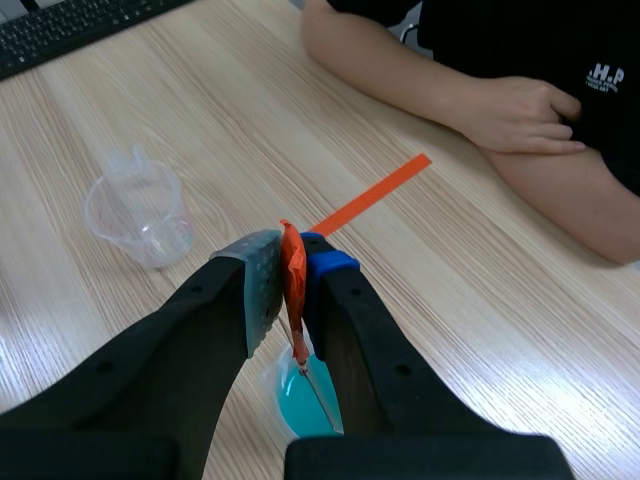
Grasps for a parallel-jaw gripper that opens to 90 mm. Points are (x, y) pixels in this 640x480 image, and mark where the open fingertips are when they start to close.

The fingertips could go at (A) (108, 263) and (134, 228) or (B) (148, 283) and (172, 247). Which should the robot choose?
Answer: A

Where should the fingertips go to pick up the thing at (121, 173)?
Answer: [[160, 198], [188, 179]]

